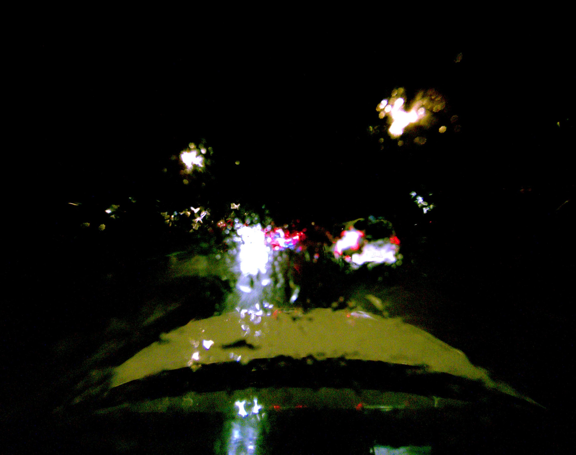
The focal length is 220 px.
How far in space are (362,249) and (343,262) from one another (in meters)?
0.89

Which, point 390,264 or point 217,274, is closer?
point 390,264

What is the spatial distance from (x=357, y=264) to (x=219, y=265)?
6933mm

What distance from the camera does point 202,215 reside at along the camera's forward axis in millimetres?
29686

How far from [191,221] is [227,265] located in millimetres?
21132

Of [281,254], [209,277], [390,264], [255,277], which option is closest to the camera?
[390,264]

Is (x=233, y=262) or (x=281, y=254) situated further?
(x=281, y=254)

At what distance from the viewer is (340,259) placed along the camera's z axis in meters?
7.40

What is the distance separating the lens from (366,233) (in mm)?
6316

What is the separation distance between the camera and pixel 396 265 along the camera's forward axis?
572 centimetres

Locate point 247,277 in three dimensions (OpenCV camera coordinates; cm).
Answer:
(-153, 175, 740)

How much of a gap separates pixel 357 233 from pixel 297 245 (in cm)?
645

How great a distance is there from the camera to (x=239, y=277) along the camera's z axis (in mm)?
7476

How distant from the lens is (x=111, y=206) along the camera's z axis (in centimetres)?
1266

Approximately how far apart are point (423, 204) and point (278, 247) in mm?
63008

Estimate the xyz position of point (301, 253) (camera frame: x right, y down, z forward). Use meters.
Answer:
(0.53, 1.58, 12.64)

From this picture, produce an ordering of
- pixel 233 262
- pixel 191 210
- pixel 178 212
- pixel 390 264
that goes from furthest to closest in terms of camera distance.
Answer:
pixel 191 210
pixel 178 212
pixel 233 262
pixel 390 264

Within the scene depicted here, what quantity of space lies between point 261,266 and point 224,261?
10.4 feet

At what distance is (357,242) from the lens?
636 cm

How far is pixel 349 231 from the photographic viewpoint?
6382 mm

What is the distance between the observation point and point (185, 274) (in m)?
8.31

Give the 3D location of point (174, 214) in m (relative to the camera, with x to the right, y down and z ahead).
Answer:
(-10.13, -1.01, 18.57)
